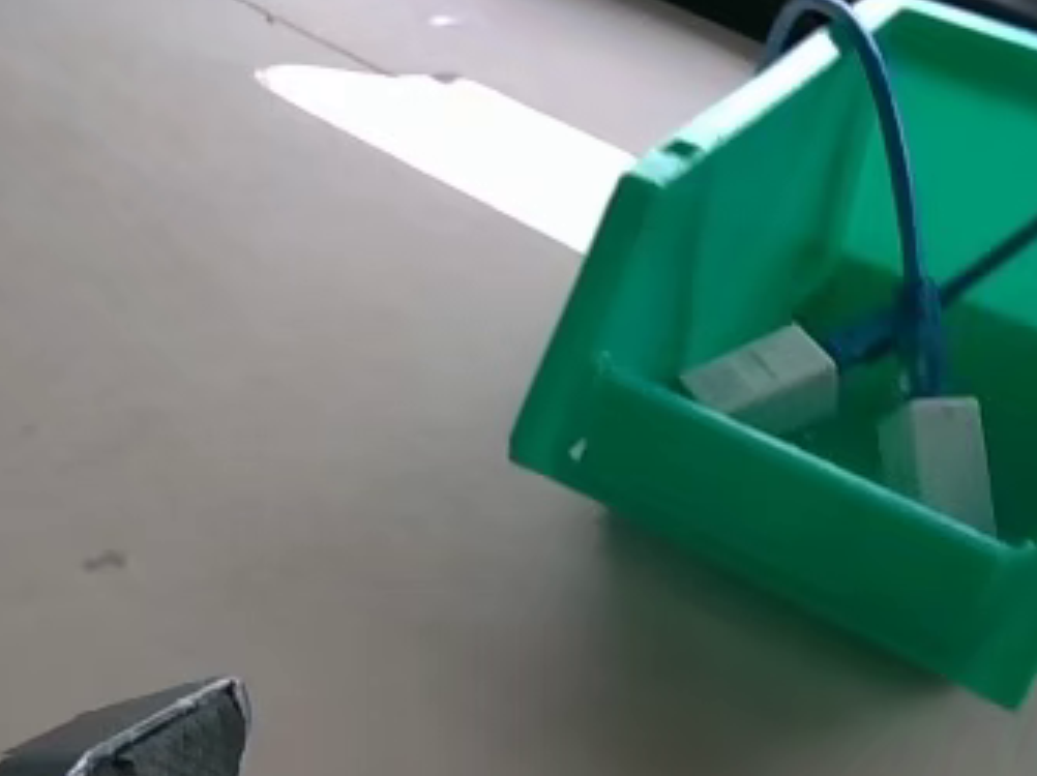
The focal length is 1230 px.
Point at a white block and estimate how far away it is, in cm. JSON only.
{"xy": [936, 436], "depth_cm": 30.0}
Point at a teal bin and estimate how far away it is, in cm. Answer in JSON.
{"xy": [756, 225], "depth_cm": 29.6}
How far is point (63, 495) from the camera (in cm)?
29.5
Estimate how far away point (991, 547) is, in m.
0.238
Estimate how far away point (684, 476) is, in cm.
26.3
